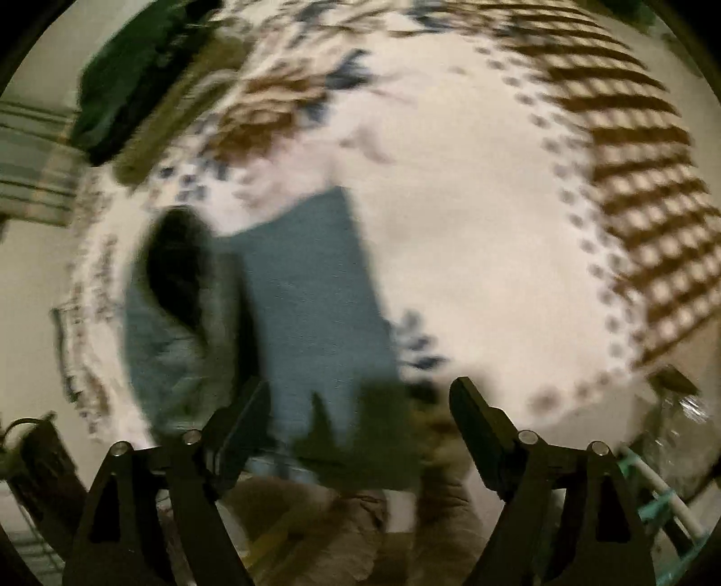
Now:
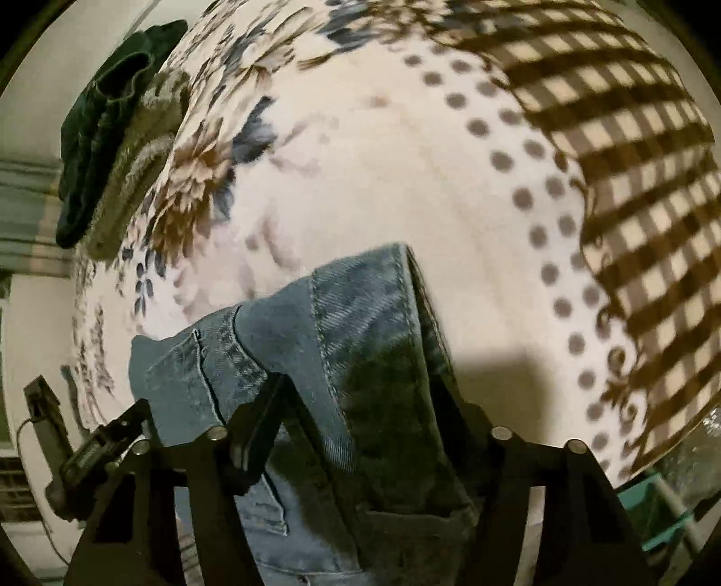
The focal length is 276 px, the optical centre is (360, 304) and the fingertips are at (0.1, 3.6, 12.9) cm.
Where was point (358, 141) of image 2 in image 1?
[445, 91]
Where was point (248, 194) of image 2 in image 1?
[347, 109]
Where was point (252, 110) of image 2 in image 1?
[346, 56]
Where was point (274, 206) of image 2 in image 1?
[374, 120]
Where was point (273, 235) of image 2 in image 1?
[372, 139]
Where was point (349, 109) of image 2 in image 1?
[437, 71]
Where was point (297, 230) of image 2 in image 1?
[395, 139]
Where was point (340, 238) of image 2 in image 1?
[431, 148]
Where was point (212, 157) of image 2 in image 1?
[300, 84]
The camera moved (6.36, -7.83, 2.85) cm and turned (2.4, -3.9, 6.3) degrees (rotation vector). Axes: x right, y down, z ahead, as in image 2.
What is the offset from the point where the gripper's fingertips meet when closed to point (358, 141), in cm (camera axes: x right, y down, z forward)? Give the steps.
Same point in image 1: (445, 91)
Lens distortion: too large to triangulate
Depth by eye ≈ 14.3 cm
Right of the camera ≈ -0.1 cm
Down from the camera ≈ -9.7 cm
Offset = (right, down, depth) - fingertips = (-0.1, -9.7, 14.3) - (0.1, 3.6, 12.9) = (-0.2, -13.3, 1.4) cm
Between the fingers? no
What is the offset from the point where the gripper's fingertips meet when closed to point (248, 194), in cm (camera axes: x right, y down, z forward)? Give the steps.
Same point in image 1: (347, 109)
Lens distortion: large, but it mostly cancels out here
With the camera's turn undone = (347, 109) rotated by (-2.4, 3.9, -6.3) degrees = (346, 128)
Parallax in x = 346 - 248 = 98 px
Pixels from centre = 346 - 360 = -14 px
Depth = (focal length * move right - pixels from centre * move ahead) / parallax = (276 * 6.36 - (-14) * 2.85) / 98 = (1755.36 - (-39.9)) / 98 = 1795.26 / 98 = 18.3 cm
Right of the camera ≈ -8.4 cm
Down from the camera ≈ -8.3 cm
Offset = (right, down, depth) - fingertips = (-8.4, -8.3, 18.3) - (0.1, 3.6, 12.9) = (-8.5, -11.9, 5.4) cm
Between the fingers? no
